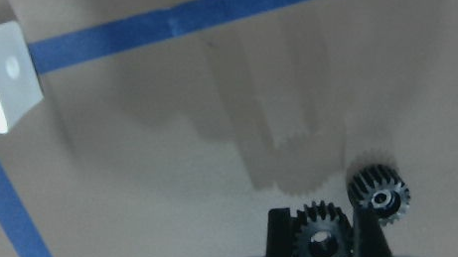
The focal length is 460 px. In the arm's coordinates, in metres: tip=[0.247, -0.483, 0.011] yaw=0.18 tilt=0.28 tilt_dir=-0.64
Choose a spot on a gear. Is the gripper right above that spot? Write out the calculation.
Gear: pixel (321, 243)
Spot straight below the gripper: (321, 237)
Offset right in the image ≈ 0.000 m
Offset up in the image ≈ -0.002 m
Image right, in the arm's axes = (cos(yaw), sin(yaw)) = (cos(0.18), sin(0.18)) = (0.984, 0.179)
Image up, in the arm's axes = (-sin(yaw), cos(yaw)) = (-0.179, 0.984)
Move = offset right × image right + offset up × image up = 0.000 × (0.984, 0.179) + (-0.002) × (-0.179, 0.984) = (0.000, -0.002) m
Target = tip + move = (0.247, -0.483) + (0.000, -0.002) = (0.247, -0.485) m
Distance to move = √(0.000² + (-0.002)²) = 0.002 m
Lined up (within 0.02 m)? 0.002 < 0.02, so yes
